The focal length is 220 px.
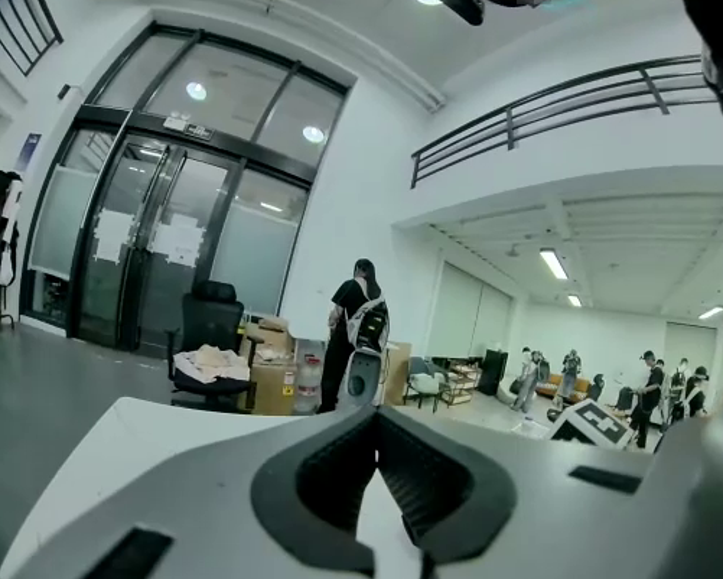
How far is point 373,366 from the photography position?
5.405 feet

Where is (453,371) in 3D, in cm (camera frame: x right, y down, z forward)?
(180.0, 161.3, 387.0)

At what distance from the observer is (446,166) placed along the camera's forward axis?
253.2cm

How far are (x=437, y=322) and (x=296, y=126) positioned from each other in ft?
12.860

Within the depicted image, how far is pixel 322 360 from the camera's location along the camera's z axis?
2247 millimetres

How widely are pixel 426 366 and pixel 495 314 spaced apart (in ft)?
9.048

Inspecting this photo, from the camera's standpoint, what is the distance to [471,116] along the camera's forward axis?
2.377 m

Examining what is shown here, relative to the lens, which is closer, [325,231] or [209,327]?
[209,327]

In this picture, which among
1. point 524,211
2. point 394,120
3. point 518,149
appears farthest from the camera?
point 394,120

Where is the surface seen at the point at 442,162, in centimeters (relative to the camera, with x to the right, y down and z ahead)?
(108.2, -176.3, 265.6)

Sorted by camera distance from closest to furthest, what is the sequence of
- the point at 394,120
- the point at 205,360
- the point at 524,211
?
the point at 205,360 → the point at 524,211 → the point at 394,120

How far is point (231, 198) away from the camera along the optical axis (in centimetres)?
234.5

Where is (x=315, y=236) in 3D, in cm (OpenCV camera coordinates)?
(-56.8, -65.7, 263.3)

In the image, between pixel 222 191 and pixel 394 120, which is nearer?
pixel 222 191

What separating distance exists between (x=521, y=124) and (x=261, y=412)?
3.753 metres

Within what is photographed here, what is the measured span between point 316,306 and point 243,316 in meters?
0.916

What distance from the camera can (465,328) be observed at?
4.258 metres

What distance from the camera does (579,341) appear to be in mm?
3707

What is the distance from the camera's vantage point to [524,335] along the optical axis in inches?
193.95

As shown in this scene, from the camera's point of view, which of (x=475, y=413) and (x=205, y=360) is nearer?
(x=205, y=360)

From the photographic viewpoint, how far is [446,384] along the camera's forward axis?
3364mm

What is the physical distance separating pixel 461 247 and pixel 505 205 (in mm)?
2071

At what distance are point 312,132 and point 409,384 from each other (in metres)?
3.988
